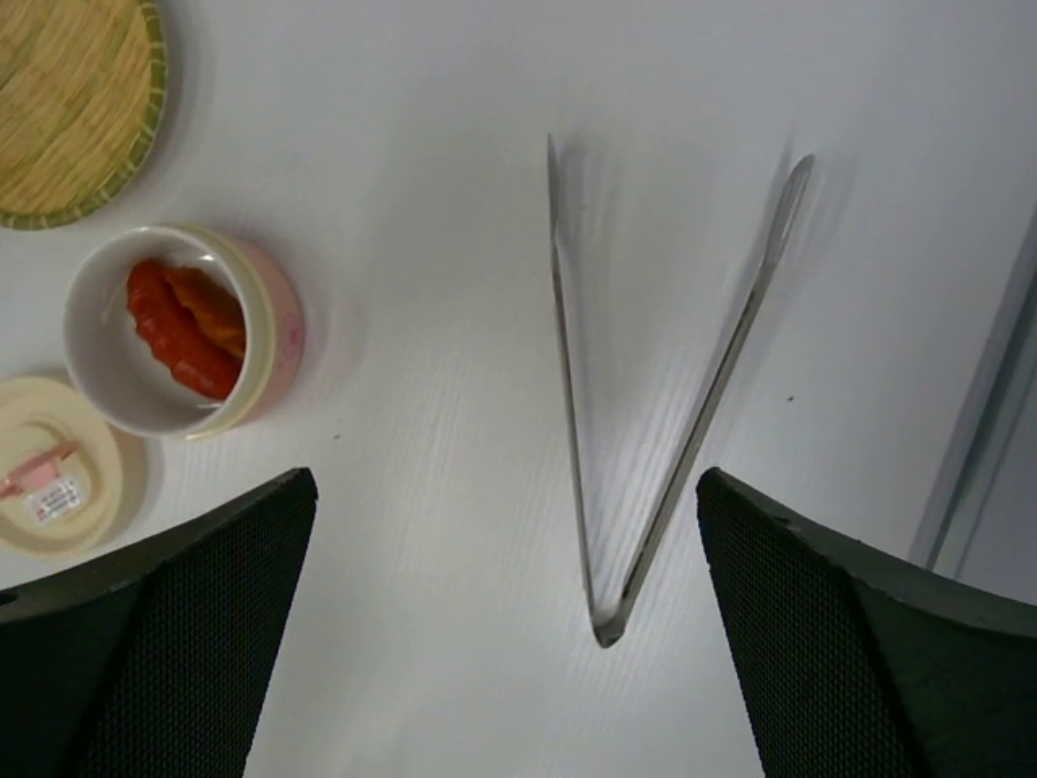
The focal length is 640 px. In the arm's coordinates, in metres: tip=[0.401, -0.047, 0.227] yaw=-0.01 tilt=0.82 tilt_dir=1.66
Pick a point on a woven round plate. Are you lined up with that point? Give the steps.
Woven round plate: pixel (81, 60)
Going straight down, the gripper lands at: (548, 407)
Gap right in the image ≈ -0.269 m
Gap up in the image ≈ 0.197 m
Image right, in the arm's axes = (cos(yaw), sin(yaw)) = (cos(-0.01), sin(-0.01)) = (1.000, -0.010)
Image up, in the arm's axes = (-sin(yaw), cos(yaw)) = (0.010, 1.000)
Move = gap right × image right + gap up × image up = -0.269 × (1.000, -0.010) + 0.197 × (0.010, 1.000) = (-0.267, 0.200) m
Goal = tip + move = (0.401, -0.047) + (-0.267, 0.200) = (0.134, 0.153) m
Distance to move = √((-0.267)² + 0.200²) = 0.334 m
Lined up (within 0.02 m)? 0.334 ≥ 0.02, so no
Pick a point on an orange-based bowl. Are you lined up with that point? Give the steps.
Orange-based bowl: pixel (117, 371)
Going straight down, the gripper lands at: (548, 407)
Gap right in the image ≈ -0.237 m
Gap up in the image ≈ 0.020 m
Image right, in the arm's axes = (cos(yaw), sin(yaw)) = (cos(-0.01), sin(-0.01)) = (1.000, -0.010)
Image up, in the arm's axes = (-sin(yaw), cos(yaw)) = (0.010, 1.000)
Move = gap right × image right + gap up × image up = -0.237 × (1.000, -0.010) + 0.020 × (0.010, 1.000) = (-0.237, 0.022) m
Goal = tip + move = (0.401, -0.047) + (-0.237, 0.022) = (0.164, -0.025) m
Distance to move = √((-0.237)² + 0.022²) = 0.238 m
Lined up (within 0.02 m)? 0.238 ≥ 0.02, so no
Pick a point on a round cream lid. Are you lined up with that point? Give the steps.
Round cream lid: pixel (70, 470)
Going straight down, the gripper lands at: (548, 407)
Gap right in the image ≈ -0.288 m
Gap up in the image ≈ -0.042 m
Image right, in the arm's axes = (cos(yaw), sin(yaw)) = (cos(-0.01), sin(-0.01)) = (1.000, -0.010)
Image up, in the arm's axes = (-sin(yaw), cos(yaw)) = (0.010, 1.000)
Move = gap right × image right + gap up × image up = -0.288 × (1.000, -0.010) + (-0.042) × (0.010, 1.000) = (-0.288, -0.039) m
Goal = tip + move = (0.401, -0.047) + (-0.288, -0.039) = (0.113, -0.086) m
Distance to move = √((-0.288)² + (-0.039)²) = 0.291 m
Lined up (within 0.02 m)? 0.291 ≥ 0.02, so no
